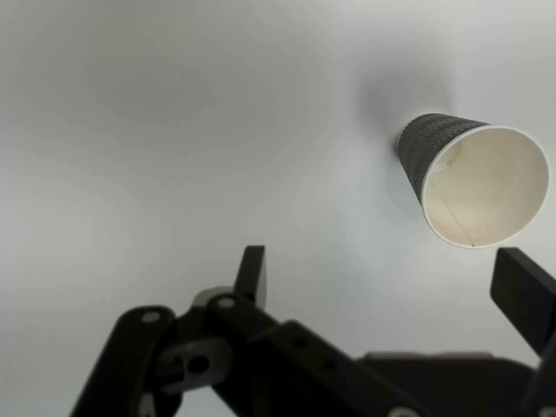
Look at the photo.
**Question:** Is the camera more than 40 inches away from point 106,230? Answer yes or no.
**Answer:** no

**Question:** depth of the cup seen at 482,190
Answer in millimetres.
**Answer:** 342 millimetres

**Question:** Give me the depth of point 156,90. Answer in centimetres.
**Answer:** 39.2 centimetres

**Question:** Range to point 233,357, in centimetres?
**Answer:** 11.2 centimetres

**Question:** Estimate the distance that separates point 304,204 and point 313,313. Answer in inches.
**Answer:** 5.3 inches

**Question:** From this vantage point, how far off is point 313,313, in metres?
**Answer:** 0.485 metres

